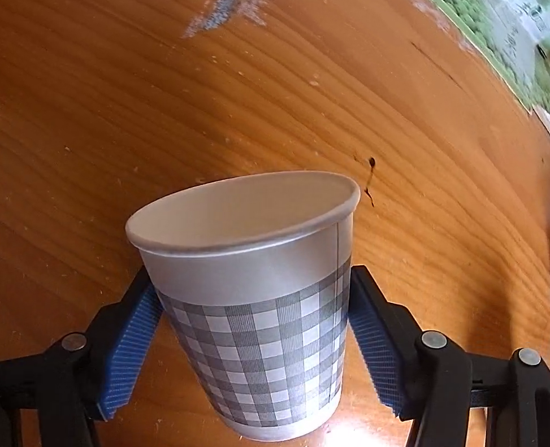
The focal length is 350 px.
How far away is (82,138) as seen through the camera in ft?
0.426

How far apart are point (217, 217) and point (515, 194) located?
0.256 meters

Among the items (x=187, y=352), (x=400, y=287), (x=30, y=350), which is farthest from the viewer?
(x=400, y=287)

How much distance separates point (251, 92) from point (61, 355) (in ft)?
0.443

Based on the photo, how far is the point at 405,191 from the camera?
18.8 cm

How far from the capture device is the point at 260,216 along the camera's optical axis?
0.086m

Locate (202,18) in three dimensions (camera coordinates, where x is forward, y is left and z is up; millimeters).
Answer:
(146, 35, 99)

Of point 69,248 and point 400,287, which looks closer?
point 69,248

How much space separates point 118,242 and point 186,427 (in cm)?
9.8

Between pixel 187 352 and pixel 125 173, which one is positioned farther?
pixel 125 173

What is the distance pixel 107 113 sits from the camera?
13.3 cm

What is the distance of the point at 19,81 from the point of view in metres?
0.117

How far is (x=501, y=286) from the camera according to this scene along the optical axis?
229 mm

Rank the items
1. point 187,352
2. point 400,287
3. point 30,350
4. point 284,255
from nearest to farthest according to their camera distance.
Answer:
1. point 284,255
2. point 187,352
3. point 30,350
4. point 400,287

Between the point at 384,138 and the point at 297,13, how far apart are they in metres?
0.084

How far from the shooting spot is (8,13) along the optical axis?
11.0 centimetres

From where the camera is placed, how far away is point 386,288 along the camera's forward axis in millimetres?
185

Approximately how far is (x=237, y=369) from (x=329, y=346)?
2.8cm

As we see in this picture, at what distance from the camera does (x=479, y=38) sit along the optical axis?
0.220 m

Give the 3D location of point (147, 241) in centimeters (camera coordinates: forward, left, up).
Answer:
(8.0, 3.1, -0.5)

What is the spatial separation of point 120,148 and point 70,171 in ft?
0.081

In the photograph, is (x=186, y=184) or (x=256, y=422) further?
(x=186, y=184)

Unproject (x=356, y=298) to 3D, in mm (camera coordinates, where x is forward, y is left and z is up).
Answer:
(107, -26, -24)
